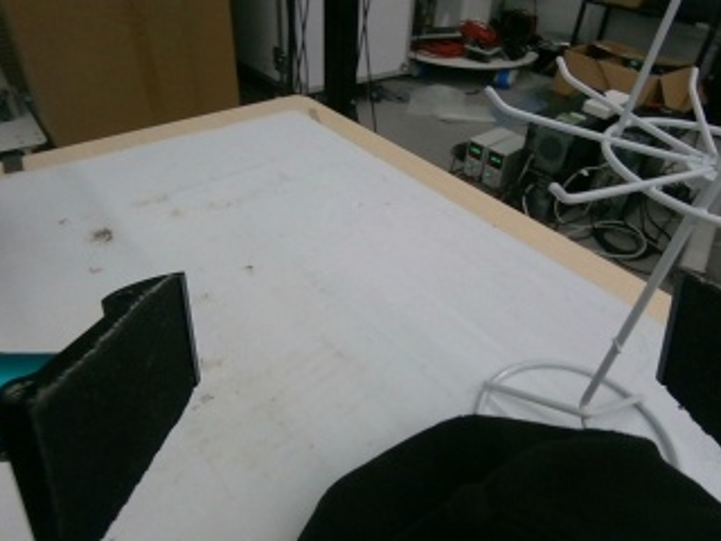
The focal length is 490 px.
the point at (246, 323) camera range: 39.8cm
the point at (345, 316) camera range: 40.8cm
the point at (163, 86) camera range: 196.9cm
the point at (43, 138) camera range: 189.5cm
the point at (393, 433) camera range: 32.3cm
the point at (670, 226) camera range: 179.6cm
